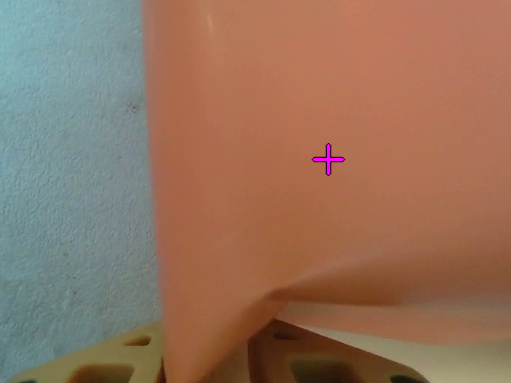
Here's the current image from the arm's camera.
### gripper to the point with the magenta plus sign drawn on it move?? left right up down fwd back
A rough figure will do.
Right 3cm, up 3cm, forward 3cm.

